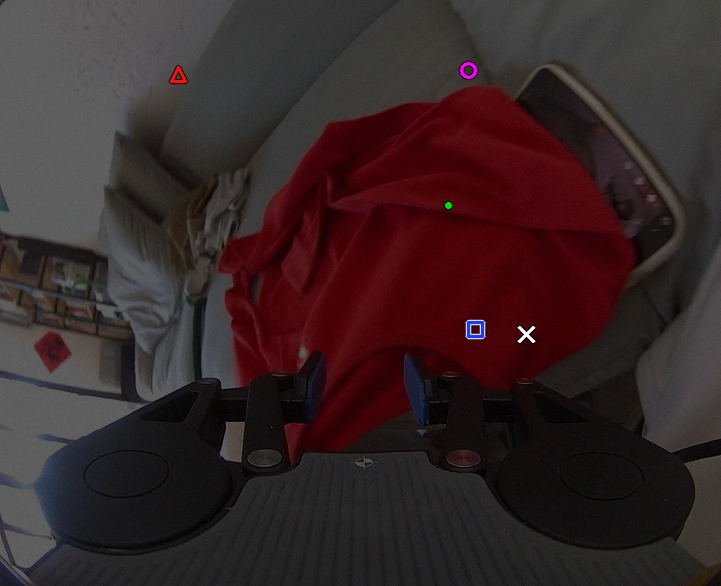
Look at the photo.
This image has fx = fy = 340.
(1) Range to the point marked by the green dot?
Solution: approx. 23.8 cm
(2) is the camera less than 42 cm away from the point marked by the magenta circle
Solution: yep
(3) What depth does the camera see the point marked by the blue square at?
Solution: approx. 20.9 cm
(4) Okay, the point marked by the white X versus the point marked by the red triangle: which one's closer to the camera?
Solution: the point marked by the white X
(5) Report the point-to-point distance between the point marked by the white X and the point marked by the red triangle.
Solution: approx. 102.9 cm
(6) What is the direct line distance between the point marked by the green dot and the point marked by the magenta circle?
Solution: approx. 19.6 cm
